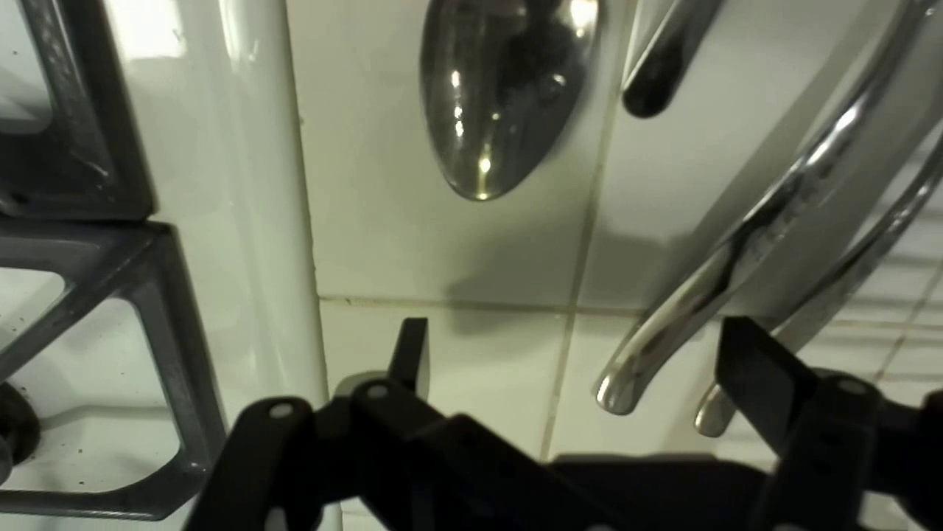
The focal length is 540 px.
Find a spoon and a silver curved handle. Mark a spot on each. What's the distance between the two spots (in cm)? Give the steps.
Spoon: pixel (505, 56), depth: about 10.8 cm
Silver curved handle: pixel (810, 181), depth: about 14.6 cm
Offset in the image plane: about 8.7 cm
Depth offset = 14.6 - 10.8 = 3.8 cm
Distance = sqrt(offset in the image plane^2 + depth offset^2) = sqrt(8.7^2 + 3.8^2) = 9.5 cm
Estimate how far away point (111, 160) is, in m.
0.146
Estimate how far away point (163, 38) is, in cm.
13.2
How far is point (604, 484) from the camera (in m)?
0.088
